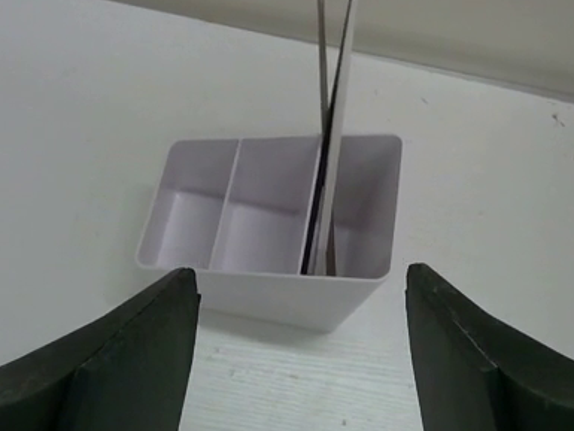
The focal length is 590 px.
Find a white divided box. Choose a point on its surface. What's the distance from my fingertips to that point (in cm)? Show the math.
Where the fingertips would meet: pixel (301, 279), depth ≈ 14.9 cm
White divided box: pixel (227, 219), depth ≈ 44.8 cm
Ahead = object depth − fingertip depth = 44.8 − 14.9 = 29.9 cm
Right of the fingertips ≈ -6.7 cm
Down from the fingertips ≈ -0.6 cm
Total distance = √(ahead² + right² + down²) = √(29.9² + (-6.7)² + (-0.6)²) = 30.6 cm
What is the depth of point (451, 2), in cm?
50.4
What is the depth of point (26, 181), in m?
0.44
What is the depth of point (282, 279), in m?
0.33
